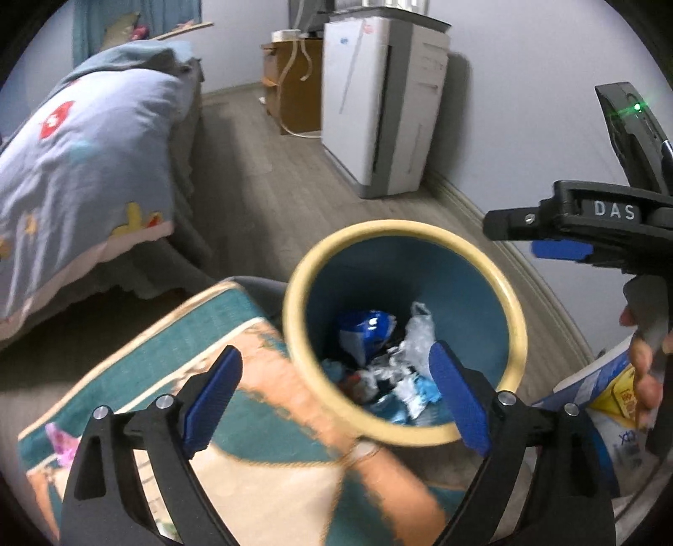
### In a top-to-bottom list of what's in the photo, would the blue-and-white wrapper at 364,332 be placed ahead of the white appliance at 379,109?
no

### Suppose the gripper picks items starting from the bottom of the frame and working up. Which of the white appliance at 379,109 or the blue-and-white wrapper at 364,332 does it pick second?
the white appliance

